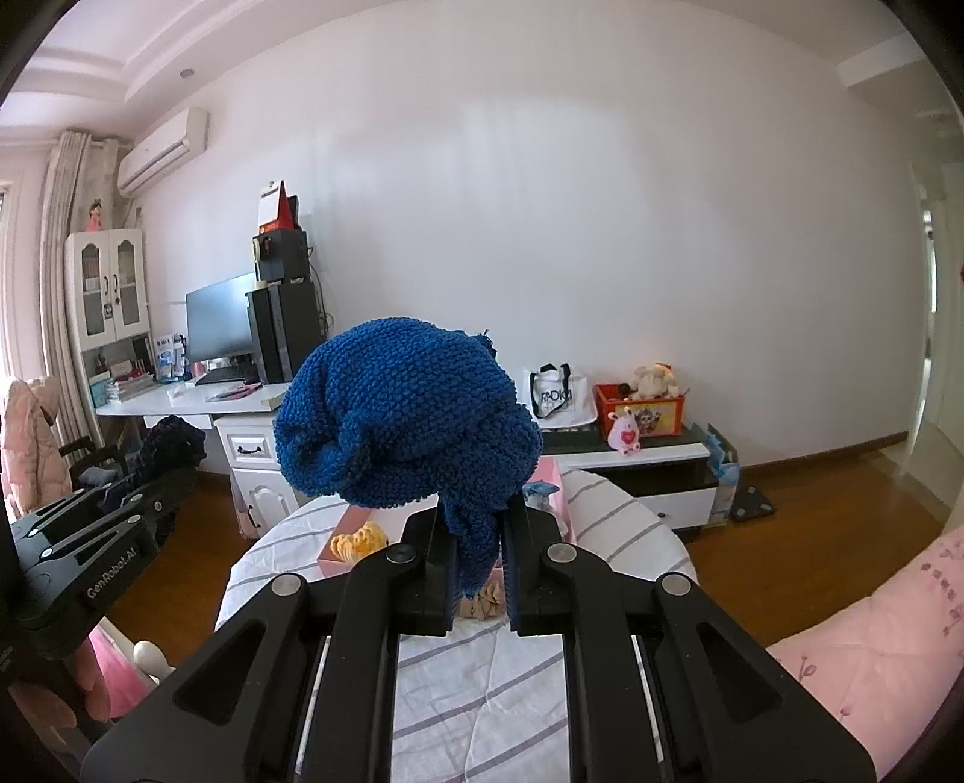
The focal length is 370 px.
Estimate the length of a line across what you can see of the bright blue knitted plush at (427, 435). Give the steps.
True size ~ 5.8 cm
Endpoints: (306, 359), (516, 491)
Apparent size = sqrt((516 - 306)**2 + (491 - 359)**2) = 248 px
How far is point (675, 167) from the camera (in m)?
1.287
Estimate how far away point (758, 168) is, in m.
1.191
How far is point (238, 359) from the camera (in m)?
1.796
